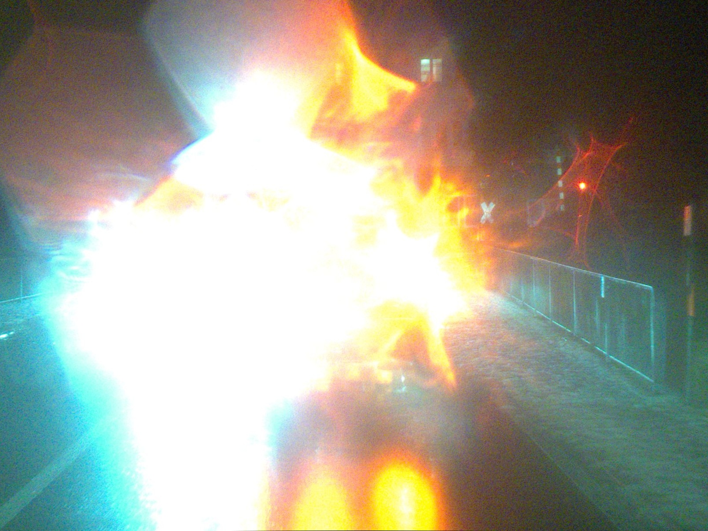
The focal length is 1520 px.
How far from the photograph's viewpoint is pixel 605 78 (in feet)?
112

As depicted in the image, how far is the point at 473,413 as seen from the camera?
12.7 metres

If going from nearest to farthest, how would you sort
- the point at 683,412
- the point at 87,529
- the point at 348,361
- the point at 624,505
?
the point at 87,529
the point at 624,505
the point at 683,412
the point at 348,361

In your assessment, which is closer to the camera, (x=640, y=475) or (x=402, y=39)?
(x=640, y=475)

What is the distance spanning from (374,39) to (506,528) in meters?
66.7

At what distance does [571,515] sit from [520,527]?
477 mm

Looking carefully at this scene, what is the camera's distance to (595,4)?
3439 cm

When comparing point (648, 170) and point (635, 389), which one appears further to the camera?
point (648, 170)

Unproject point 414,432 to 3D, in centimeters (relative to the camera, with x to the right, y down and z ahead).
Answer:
(45, 124, 1131)

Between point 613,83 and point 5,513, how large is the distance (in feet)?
99.0

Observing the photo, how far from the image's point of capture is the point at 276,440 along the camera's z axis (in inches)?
521

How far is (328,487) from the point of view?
1325cm

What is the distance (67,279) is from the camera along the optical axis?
34167 millimetres

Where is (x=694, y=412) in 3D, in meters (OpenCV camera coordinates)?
(2.75, 1.18, 12.25)

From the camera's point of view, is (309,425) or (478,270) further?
(478,270)

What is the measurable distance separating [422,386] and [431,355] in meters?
0.28

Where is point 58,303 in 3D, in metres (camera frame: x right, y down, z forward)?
(-6.02, 0.77, 30.93)

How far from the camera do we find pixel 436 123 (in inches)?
2858

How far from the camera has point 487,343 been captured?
18970 millimetres

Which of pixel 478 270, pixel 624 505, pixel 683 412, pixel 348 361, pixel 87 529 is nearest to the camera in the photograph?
pixel 87 529

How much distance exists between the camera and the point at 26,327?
23480 mm

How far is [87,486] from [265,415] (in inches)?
161

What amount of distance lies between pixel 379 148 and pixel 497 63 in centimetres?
3933
